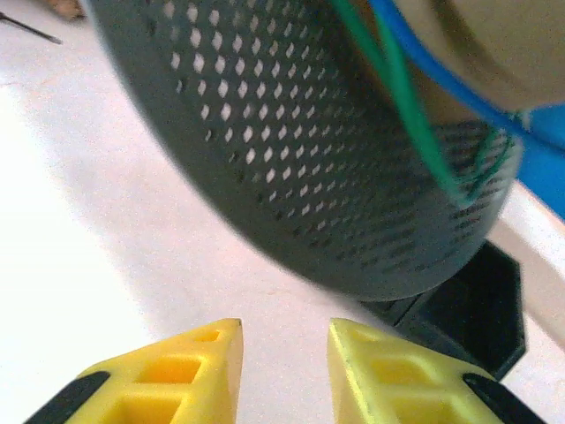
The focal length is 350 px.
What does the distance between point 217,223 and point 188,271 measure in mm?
70

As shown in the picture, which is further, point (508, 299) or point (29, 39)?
point (29, 39)

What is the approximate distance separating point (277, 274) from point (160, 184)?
0.544 ft

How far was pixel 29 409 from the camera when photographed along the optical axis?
0.232 m

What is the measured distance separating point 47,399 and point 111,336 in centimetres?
5.5

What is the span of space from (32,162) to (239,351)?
1.160ft

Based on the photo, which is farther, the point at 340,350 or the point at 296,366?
the point at 296,366

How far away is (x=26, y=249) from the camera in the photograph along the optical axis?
0.291 m

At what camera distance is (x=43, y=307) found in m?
0.271

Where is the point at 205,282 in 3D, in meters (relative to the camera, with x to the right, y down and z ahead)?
(-0.074, 0.069, 0.341)

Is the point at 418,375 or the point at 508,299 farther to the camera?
the point at 508,299

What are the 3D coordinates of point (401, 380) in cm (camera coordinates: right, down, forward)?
(2.6, 3.6, 7.4)

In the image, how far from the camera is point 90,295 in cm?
29.0

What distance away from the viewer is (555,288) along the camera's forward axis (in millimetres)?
498

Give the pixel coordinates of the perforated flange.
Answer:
(291, 150)

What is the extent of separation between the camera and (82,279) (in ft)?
0.968

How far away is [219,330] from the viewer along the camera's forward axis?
82 mm

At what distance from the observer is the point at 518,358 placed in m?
0.357

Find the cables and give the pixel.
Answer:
(406, 98)
